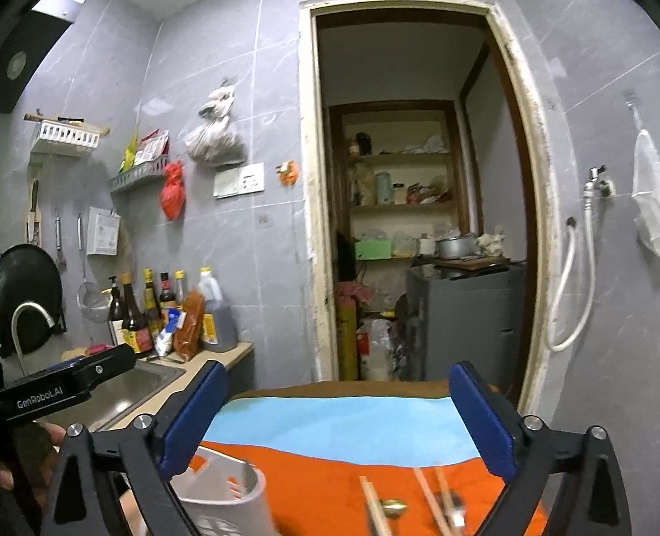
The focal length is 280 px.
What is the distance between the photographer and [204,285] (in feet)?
2.52

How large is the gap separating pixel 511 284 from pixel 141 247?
1.55 meters

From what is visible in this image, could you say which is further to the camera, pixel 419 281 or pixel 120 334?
pixel 419 281

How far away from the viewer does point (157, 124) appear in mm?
833

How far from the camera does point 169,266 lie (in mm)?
873

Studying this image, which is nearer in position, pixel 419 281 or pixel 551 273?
pixel 551 273

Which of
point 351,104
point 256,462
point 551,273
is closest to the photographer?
point 256,462

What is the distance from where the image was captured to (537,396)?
0.68 metres

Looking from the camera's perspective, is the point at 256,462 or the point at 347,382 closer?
the point at 256,462

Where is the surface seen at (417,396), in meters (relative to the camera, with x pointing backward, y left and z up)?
(-0.443, -0.159, -0.229)

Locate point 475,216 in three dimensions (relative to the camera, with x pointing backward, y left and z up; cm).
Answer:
(-172.5, -101.7, 37.5)

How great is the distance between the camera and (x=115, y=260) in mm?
804

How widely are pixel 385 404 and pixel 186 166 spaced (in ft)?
3.03

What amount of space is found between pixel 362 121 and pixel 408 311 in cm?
151.4

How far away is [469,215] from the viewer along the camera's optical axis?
1778 millimetres

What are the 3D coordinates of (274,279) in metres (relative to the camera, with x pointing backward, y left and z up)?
(-0.807, 0.165, -0.032)

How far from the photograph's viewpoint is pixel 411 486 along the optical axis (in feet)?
0.85

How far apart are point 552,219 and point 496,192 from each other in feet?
2.70

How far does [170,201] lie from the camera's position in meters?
0.76

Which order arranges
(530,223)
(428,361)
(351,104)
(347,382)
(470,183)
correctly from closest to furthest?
(347,382)
(530,223)
(428,361)
(470,183)
(351,104)

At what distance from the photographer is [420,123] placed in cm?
192.1

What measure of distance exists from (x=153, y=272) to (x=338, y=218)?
136.5 cm

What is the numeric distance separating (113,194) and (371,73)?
1.97m
